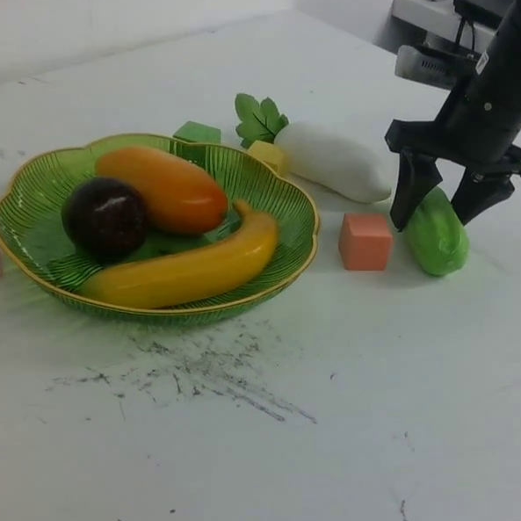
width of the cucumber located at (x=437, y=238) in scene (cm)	4
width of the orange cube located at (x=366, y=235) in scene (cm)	4
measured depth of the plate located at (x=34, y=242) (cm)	58
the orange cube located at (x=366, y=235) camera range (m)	0.62
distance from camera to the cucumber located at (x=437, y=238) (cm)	63
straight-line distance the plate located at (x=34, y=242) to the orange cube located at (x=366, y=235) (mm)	249
